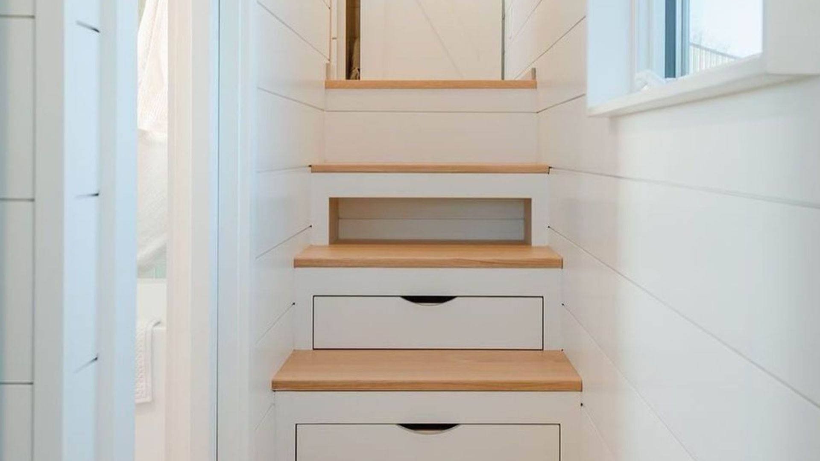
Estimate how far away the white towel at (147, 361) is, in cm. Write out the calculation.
Edge pixels: (150, 318), (140, 403)
Actual size ≈ 16.0 cm
Size in pixels = √((150 − 140)² + (403 − 318)²) = 86 px
Focal length ≈ 980 px
Distance from the camera = focal length × actual size / size in pixels = 980 × 16.0 / 86 = 182.3 cm
